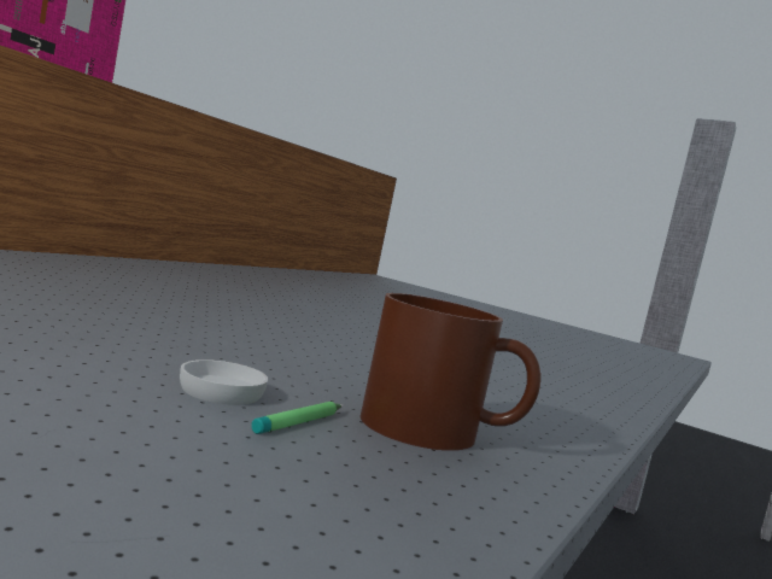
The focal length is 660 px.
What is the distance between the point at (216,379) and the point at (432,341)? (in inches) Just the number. 6.8
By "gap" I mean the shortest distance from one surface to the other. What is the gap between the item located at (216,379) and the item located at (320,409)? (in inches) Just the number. 1.4
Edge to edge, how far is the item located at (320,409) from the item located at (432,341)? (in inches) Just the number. 0.6
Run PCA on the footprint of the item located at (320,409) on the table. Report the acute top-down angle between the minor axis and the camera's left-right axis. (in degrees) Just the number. 29
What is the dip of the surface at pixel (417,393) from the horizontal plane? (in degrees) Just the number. 90
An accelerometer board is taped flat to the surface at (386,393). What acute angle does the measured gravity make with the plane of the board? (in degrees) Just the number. 0
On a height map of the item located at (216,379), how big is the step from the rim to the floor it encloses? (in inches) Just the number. 0.4
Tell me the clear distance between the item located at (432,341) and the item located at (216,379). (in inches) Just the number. 2.9
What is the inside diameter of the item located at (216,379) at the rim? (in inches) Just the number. 2.4
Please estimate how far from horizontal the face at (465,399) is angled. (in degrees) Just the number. 90
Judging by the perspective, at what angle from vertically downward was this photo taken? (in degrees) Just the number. 84
